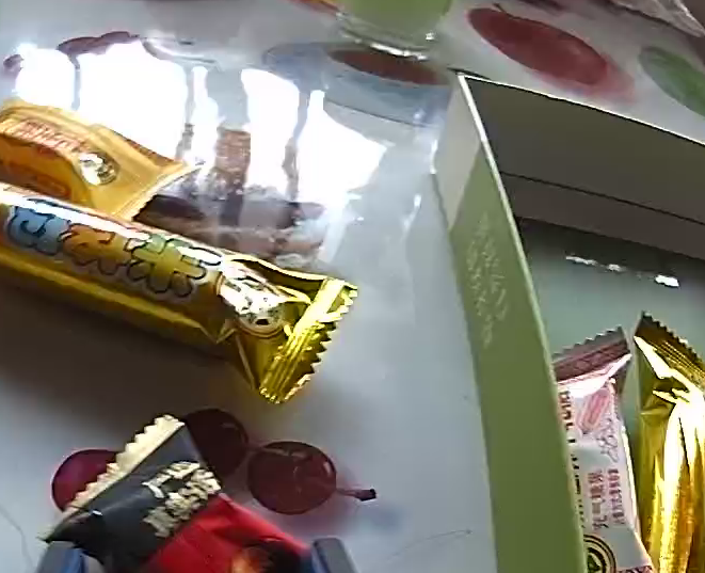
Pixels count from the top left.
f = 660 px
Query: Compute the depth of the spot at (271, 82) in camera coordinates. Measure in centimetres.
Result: 25.2 centimeters
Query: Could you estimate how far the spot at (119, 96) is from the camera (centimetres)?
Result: 23.0 centimeters
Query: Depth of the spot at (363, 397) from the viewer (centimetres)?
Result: 15.9 centimeters
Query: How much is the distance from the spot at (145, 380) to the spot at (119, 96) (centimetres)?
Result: 13.1 centimeters
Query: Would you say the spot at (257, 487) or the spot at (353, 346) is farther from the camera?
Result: the spot at (353, 346)
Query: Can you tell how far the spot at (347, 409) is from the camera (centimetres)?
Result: 15.5 centimeters
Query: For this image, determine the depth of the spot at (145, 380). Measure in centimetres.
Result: 14.8 centimeters
